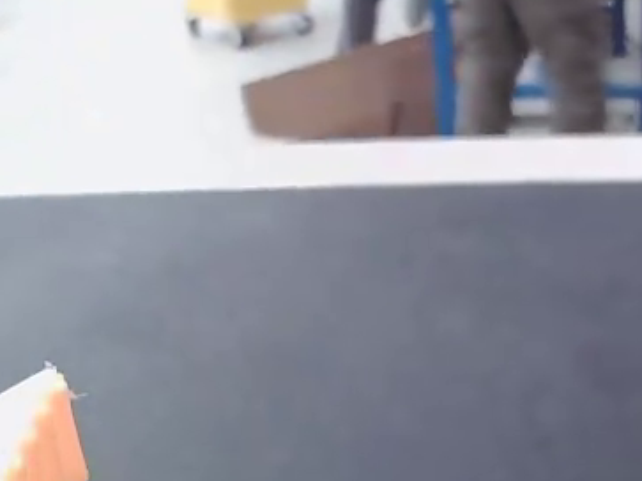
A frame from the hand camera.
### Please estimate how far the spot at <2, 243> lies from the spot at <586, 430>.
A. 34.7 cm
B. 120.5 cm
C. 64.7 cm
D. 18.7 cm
C

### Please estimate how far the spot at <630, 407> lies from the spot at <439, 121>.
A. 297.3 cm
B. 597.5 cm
A

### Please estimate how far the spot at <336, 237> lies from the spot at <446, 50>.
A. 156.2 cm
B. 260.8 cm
B

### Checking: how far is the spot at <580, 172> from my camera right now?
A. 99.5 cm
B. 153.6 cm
A

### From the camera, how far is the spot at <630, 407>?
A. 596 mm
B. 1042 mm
A

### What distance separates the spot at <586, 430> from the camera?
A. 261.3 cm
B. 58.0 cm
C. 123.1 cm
B

